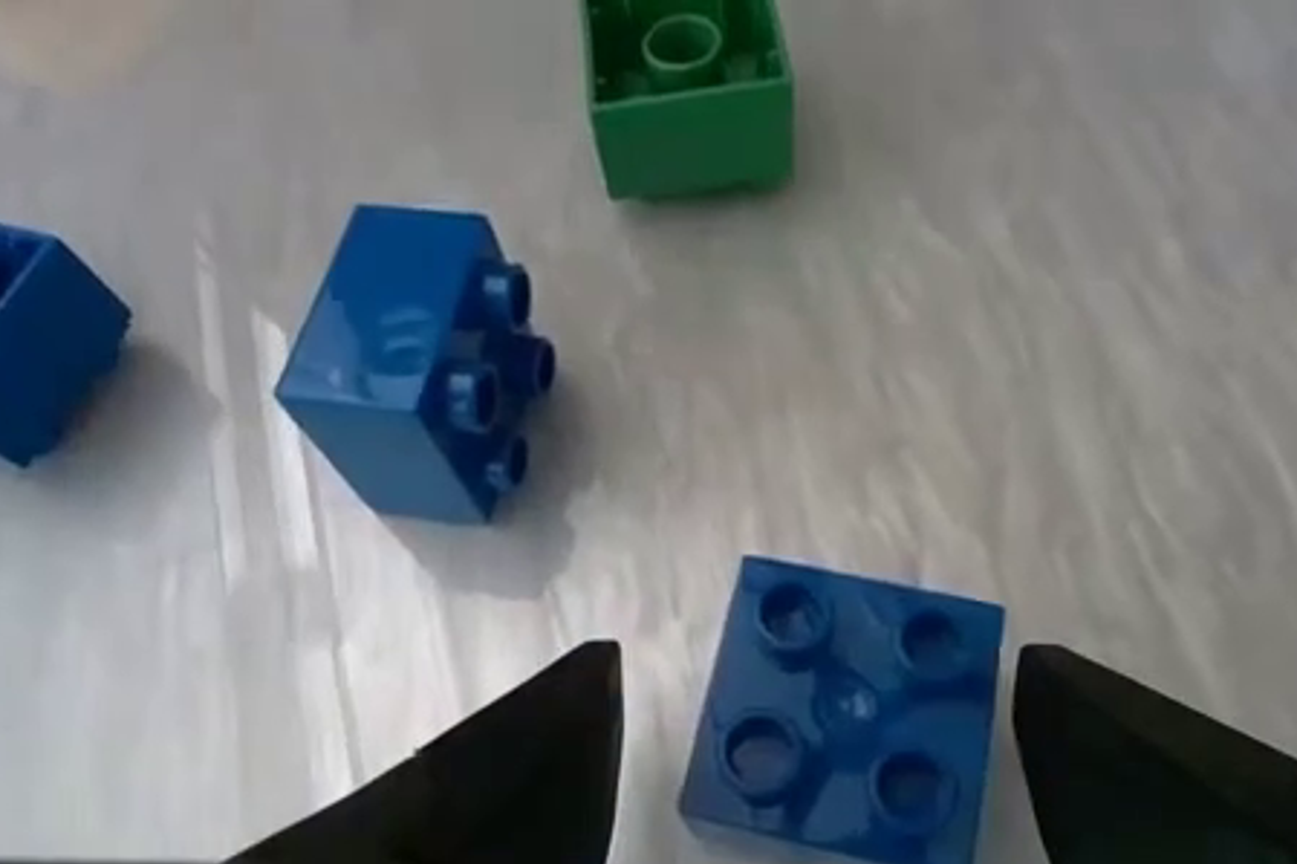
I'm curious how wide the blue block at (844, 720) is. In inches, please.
1.3 inches.
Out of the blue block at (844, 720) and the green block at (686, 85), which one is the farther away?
The green block.
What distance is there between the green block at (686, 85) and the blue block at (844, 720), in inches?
4.1 inches.
